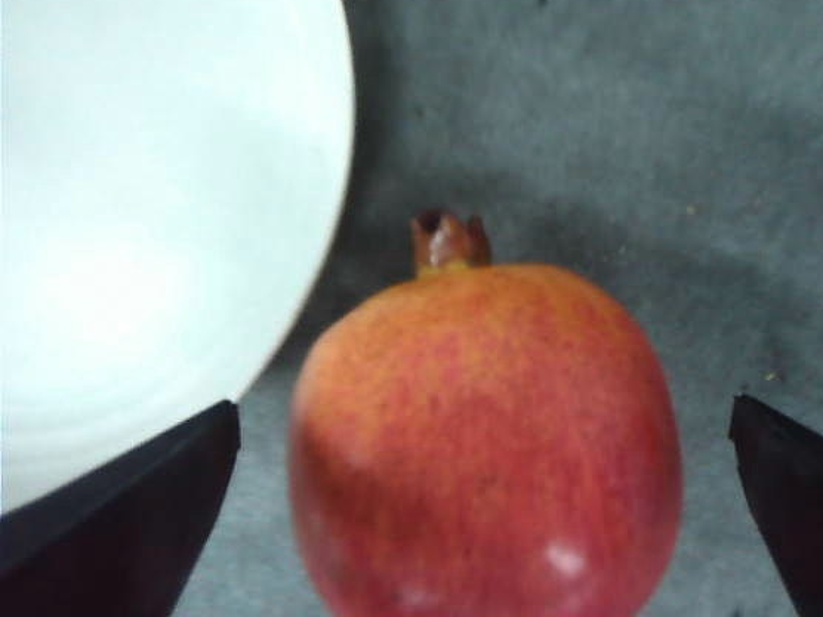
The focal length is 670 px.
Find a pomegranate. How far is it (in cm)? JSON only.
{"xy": [484, 457], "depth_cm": 10.1}
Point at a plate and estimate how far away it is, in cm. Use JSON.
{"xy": [179, 58], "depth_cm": 17.8}
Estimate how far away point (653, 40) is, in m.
0.17
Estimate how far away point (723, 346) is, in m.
0.17
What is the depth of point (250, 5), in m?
0.17
